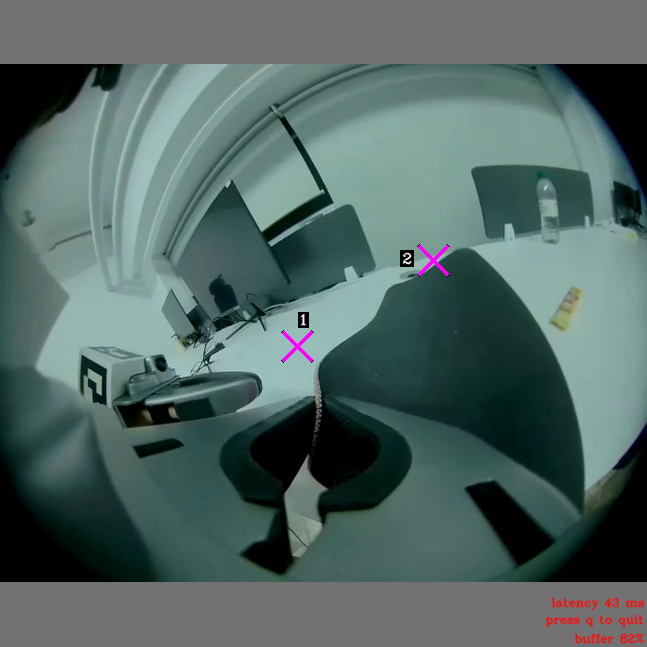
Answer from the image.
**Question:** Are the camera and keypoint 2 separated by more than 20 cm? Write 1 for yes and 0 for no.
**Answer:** 1

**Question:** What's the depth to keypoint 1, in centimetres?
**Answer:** 33.5

